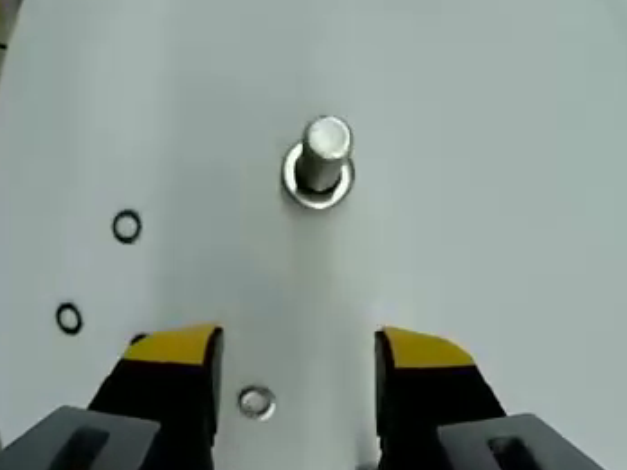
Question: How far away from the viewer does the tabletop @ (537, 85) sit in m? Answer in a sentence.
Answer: The depth is 0.217 m.

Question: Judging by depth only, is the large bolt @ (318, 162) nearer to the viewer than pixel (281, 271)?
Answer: Yep.

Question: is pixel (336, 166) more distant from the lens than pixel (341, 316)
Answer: Nope.

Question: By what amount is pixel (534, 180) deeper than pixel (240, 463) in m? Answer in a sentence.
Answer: Depth difference is 0.028 m.

